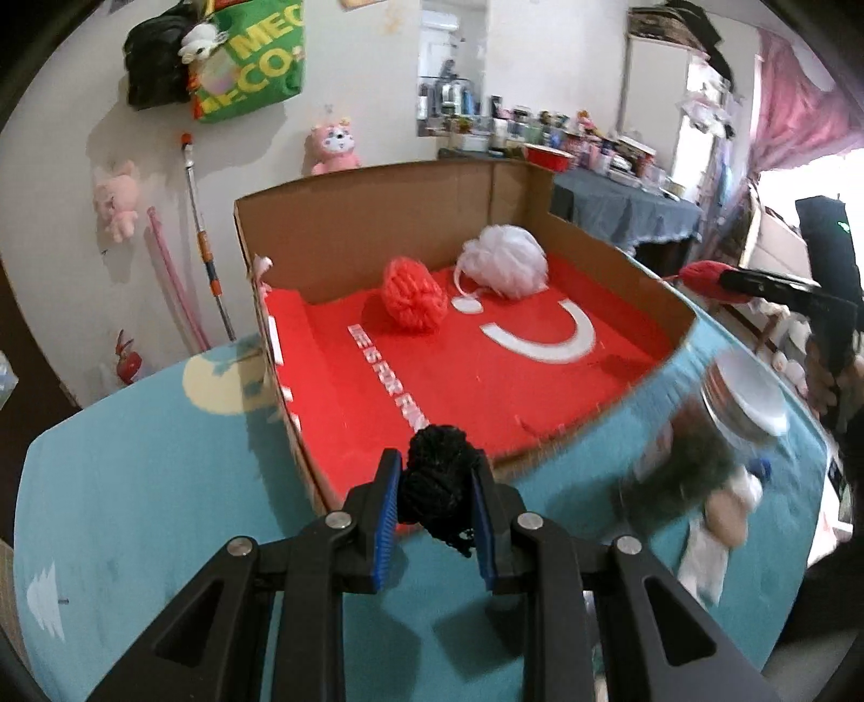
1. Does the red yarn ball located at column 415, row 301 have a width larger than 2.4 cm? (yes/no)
yes
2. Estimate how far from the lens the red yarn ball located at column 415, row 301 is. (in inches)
11.1 in
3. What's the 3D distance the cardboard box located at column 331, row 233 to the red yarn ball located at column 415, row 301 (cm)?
11.2 cm
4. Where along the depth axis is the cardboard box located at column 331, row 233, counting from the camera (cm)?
29.0 cm
